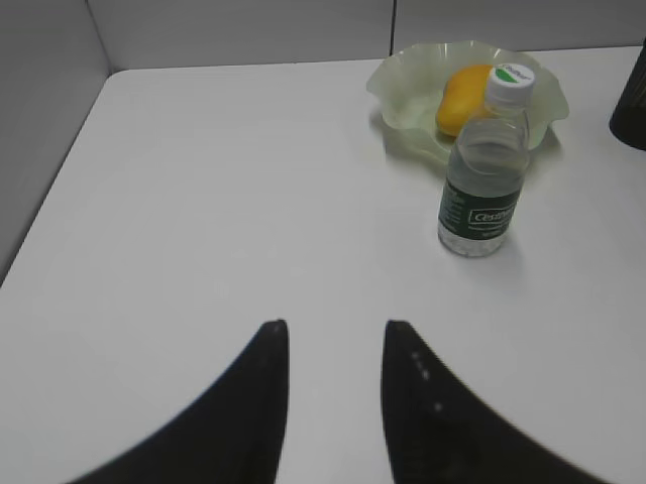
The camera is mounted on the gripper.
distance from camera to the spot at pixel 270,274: 0.446 metres.
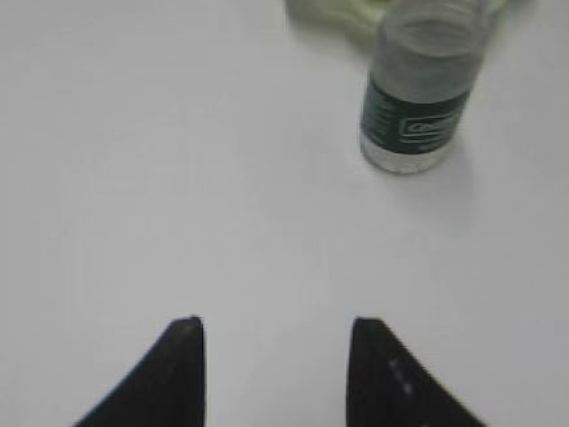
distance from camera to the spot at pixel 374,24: 0.473 metres.
